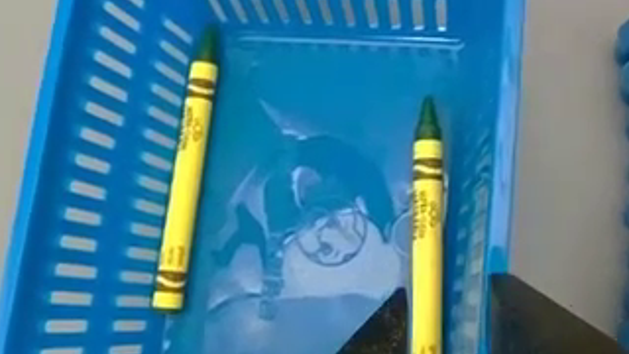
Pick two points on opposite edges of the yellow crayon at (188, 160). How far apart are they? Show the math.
Real size ≈ 8.9 cm
Opposite edges: (166, 310), (209, 28)
Size in pixels = √((209 − 166)² + (310 − 28)²) = 285 px
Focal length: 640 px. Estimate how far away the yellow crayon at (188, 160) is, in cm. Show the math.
Distance = focal length × real size ÷ size in pixels = 640 × 8.9 ÷ 285 = 20.0 cm
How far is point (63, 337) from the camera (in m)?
0.160
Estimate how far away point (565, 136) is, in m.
0.191
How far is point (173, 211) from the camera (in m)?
0.193
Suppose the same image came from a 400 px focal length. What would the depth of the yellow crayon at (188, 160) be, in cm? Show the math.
Distance = focal length × real size ÷ size in pixels = 400 × 8.9 ÷ 285 = 12.5 cm
